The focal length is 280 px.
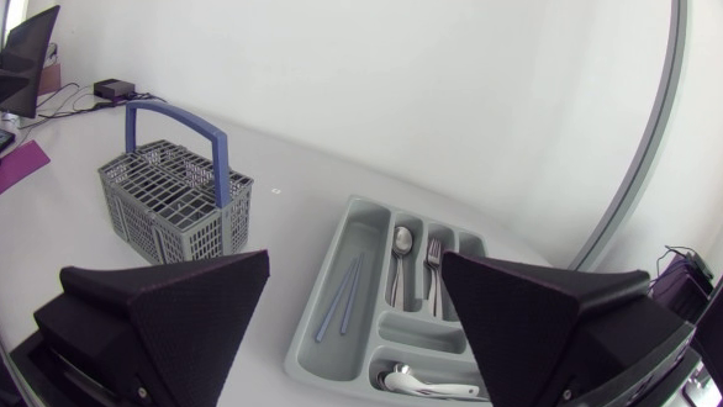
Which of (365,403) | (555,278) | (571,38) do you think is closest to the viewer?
(555,278)

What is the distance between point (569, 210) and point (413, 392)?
0.78m

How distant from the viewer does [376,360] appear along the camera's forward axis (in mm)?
307

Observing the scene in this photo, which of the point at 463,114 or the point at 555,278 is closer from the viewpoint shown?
the point at 555,278

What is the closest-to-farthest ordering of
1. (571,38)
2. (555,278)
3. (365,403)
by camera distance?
(555,278) < (365,403) < (571,38)

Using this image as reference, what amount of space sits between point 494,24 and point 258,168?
0.70 m

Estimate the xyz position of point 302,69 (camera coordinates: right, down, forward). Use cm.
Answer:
(-16.6, -37.6, 71.7)

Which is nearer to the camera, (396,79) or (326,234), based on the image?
(326,234)

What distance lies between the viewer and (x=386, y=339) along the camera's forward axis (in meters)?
0.34

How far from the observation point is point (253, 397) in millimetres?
236

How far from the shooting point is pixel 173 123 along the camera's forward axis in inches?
28.06

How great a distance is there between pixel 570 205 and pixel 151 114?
1.43 m

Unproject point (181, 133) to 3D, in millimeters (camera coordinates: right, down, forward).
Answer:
(-523, -195, 678)

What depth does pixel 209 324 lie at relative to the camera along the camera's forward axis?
62mm

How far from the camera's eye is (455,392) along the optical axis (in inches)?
11.26

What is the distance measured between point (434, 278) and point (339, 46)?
2.015 feet

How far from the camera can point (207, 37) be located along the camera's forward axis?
71.2 cm

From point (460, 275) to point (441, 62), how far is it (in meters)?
0.69

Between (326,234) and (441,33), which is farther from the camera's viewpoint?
(441,33)

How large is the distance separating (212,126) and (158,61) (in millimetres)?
934

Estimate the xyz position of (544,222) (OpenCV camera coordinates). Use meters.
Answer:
(0.590, 0.071, 0.767)

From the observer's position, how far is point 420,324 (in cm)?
34.5

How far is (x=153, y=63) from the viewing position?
0.79 metres
